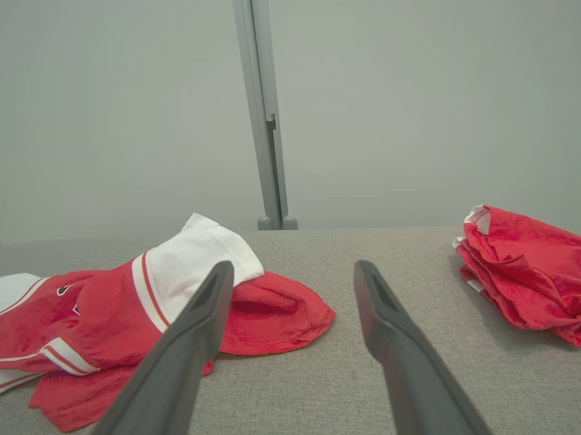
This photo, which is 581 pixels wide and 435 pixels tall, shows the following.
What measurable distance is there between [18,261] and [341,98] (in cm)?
69.5

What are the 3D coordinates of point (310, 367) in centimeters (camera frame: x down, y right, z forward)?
(13.1, 1.7, 25.0)

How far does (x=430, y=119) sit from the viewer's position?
0.680 metres

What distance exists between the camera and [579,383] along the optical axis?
0.220 meters

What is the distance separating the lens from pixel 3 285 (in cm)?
37.9

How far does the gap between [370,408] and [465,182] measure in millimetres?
672

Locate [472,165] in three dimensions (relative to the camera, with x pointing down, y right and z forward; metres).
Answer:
(-0.121, 0.427, 0.715)

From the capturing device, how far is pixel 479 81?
0.636m

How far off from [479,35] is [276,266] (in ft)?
1.998

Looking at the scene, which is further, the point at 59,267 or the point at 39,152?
the point at 39,152

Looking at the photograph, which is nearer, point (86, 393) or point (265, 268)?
point (86, 393)

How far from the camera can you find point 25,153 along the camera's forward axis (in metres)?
0.833

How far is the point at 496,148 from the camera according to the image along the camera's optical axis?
691 millimetres

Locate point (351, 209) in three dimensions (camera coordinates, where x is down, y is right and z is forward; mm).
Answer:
(-19, 160, 804)

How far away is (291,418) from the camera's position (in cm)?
21.4

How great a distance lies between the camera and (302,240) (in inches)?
18.27

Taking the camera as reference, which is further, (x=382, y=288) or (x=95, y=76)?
(x=95, y=76)

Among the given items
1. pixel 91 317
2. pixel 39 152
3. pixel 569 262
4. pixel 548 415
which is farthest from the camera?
pixel 39 152

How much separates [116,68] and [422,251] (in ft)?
2.517

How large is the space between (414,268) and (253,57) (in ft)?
1.846

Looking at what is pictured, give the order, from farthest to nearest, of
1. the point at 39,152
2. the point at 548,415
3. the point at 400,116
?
the point at 39,152 > the point at 400,116 > the point at 548,415

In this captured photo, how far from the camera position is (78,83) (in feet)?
2.403

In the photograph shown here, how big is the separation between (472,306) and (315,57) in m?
0.569
